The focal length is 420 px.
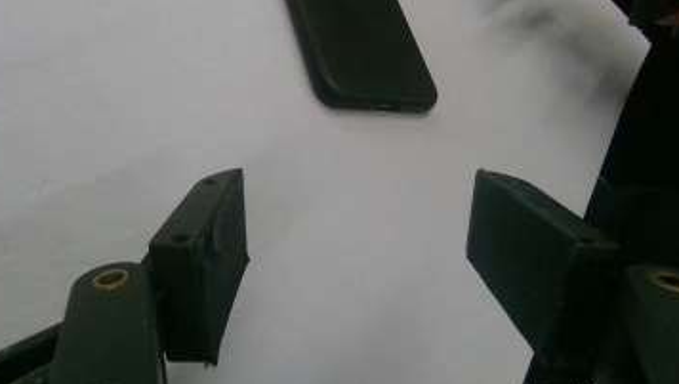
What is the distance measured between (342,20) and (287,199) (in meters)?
0.111

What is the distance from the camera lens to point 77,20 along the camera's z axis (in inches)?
6.19

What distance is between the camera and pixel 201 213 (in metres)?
0.079

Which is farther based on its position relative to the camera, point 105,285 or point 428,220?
point 428,220

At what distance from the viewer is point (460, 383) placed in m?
0.174

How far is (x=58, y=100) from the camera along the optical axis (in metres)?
0.141

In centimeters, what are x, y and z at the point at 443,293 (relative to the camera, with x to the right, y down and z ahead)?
(4.7, 4.6, 19.0)

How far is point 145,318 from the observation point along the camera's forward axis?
58mm

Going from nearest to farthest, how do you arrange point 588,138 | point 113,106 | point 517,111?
point 113,106 < point 517,111 < point 588,138

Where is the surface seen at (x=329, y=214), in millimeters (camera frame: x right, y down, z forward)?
(-5, 10, 177)

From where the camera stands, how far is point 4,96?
132 millimetres

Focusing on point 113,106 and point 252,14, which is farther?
point 252,14

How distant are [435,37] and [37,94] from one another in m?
0.233

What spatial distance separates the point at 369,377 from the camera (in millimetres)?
155

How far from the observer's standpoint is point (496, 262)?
0.312 feet

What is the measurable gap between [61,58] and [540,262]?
16.9 centimetres

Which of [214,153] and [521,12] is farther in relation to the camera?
[521,12]

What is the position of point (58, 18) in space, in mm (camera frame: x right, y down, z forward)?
(-109, -67, 154)

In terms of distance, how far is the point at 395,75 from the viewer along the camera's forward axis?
0.224 meters

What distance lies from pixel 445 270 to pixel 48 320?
0.157 metres

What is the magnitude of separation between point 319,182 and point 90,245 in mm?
92

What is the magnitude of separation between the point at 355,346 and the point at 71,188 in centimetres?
11.5

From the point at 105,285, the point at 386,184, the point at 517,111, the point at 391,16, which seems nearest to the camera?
the point at 105,285
